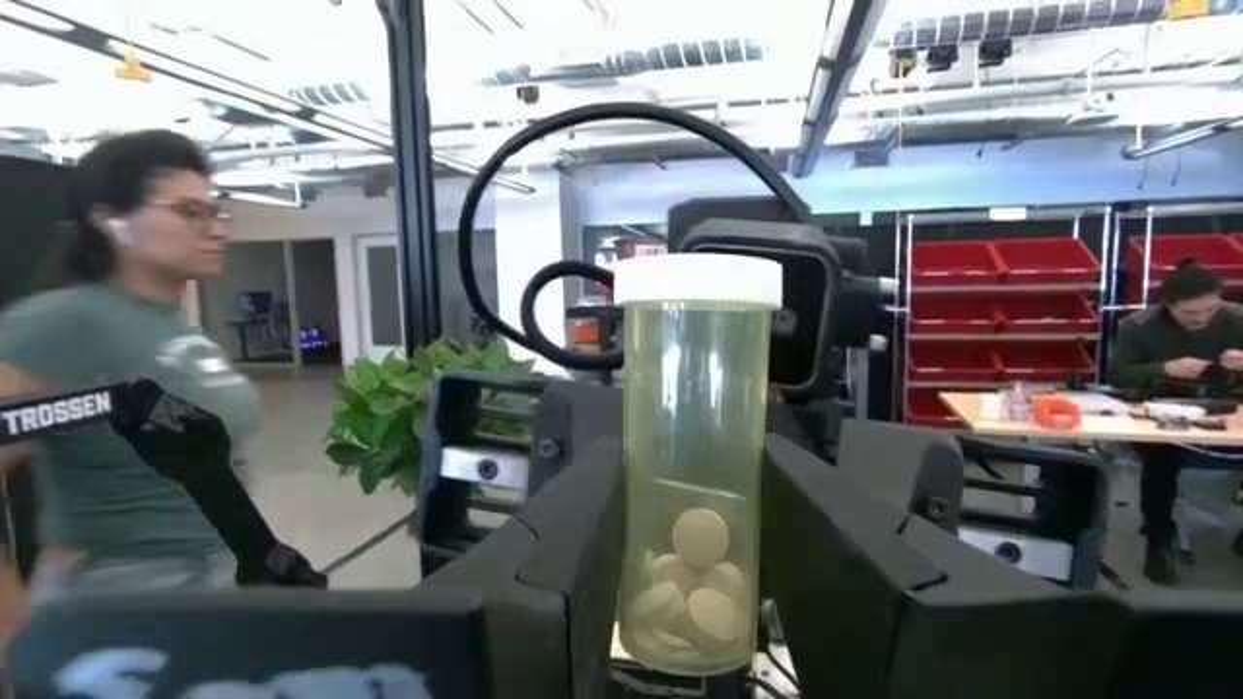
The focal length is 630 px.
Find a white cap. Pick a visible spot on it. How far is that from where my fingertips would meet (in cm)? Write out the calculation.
Where the fingertips would meet: pixel (684, 460), depth ≈ 10.9 cm
White cap: pixel (688, 274), depth ≈ 9.2 cm
Ahead = object depth − fingertip depth = 9.2 − 10.9 = -1.7 cm
Right of the fingertips ≈ -0.1 cm
Down from the fingertips ≈ -3.0 cm
Distance = √(ahead² + right² + down²) = √((-1.7)² + (-0.1)² + (-3.0)²) = 3.4 cm
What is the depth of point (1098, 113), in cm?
412.4
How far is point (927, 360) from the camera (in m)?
4.098
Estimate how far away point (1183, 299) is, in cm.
236.7
